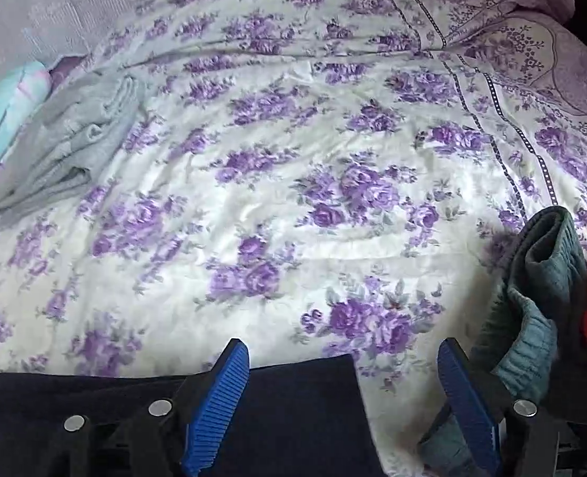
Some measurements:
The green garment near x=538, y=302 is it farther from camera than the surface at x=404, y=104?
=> no
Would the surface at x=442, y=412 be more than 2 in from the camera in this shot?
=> yes
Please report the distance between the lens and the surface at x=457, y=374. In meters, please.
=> Roughly 0.083 m.
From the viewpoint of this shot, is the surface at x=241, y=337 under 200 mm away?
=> yes
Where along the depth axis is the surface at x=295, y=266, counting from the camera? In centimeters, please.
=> It's roughly 17.7 cm from the lens.
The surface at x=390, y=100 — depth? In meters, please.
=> I'd say 0.269 m.
